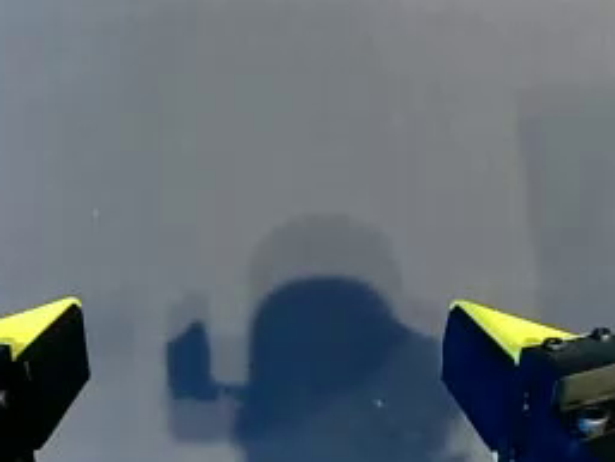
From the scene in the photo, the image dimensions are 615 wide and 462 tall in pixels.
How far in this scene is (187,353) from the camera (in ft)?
0.77

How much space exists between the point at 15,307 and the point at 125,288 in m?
0.07

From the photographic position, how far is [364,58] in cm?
24.1

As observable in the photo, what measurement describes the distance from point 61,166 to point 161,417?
0.14 metres

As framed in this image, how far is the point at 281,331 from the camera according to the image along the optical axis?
0.768 feet

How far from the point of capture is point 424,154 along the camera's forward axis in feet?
0.78

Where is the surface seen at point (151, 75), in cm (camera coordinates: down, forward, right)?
(-8.0, 24.4, -8.1)

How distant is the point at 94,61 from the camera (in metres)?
0.25

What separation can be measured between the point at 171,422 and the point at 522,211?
0.20 m

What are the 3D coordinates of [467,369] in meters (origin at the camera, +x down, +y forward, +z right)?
(0.034, 0.112, 0.038)

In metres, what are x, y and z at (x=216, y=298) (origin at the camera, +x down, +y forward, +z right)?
(0.033, 0.236, -0.042)

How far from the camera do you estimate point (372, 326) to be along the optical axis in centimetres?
23.3

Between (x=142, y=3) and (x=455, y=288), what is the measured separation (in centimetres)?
22.3

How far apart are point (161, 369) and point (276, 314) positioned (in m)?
0.06

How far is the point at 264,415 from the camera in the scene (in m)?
0.23

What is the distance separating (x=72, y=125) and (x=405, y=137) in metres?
0.17

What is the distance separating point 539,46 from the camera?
238 mm

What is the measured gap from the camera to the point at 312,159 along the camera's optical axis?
23.9cm
